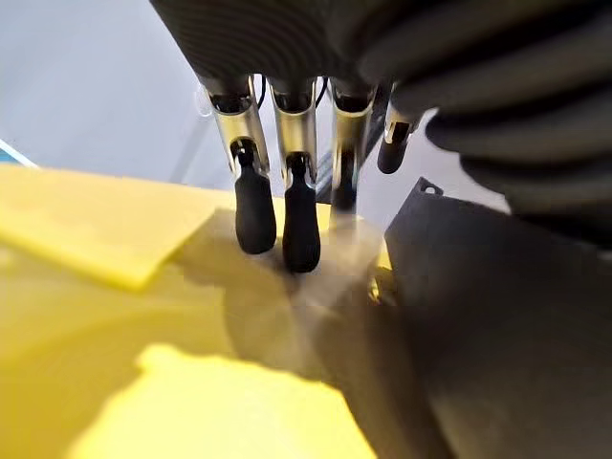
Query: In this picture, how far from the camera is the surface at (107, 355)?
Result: 7.5cm
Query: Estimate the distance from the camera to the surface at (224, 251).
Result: 11.6cm
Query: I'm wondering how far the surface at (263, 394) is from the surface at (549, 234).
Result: 7.5cm
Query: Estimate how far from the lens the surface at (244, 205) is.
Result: 10.9cm
